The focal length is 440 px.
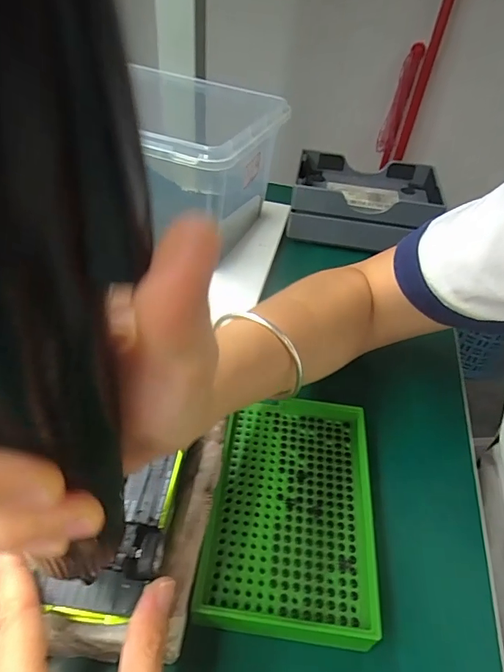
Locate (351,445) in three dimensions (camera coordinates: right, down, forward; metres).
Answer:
(0.066, 0.073, 0.292)

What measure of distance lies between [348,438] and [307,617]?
0.371ft

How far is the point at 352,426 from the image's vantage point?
0.30 meters

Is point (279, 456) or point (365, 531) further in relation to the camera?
point (279, 456)

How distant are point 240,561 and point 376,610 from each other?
0.07 m

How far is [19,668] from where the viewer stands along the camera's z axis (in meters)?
0.15

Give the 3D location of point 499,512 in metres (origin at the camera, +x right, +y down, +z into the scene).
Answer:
(0.202, 0.144, 0.358)

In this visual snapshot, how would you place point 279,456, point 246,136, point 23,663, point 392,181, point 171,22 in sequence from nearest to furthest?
1. point 23,663
2. point 279,456
3. point 246,136
4. point 392,181
5. point 171,22

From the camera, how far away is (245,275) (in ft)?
1.43

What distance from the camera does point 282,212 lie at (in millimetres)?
530

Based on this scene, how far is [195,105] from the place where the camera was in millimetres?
506

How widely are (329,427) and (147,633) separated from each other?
0.551 ft

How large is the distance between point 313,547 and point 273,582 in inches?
1.17

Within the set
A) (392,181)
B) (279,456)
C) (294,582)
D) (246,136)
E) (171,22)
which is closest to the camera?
(294,582)

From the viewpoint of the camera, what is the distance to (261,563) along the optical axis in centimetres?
23.3

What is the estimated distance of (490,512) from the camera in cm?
36.0

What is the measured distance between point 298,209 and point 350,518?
318 millimetres

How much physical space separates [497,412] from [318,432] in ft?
1.08

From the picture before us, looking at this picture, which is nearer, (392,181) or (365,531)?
(365,531)

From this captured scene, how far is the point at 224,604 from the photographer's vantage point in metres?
0.22

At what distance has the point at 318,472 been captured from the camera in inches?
10.81

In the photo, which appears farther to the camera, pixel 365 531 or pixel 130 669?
pixel 365 531

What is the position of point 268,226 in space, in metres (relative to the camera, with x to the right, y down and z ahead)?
(0.019, -0.124, 0.503)
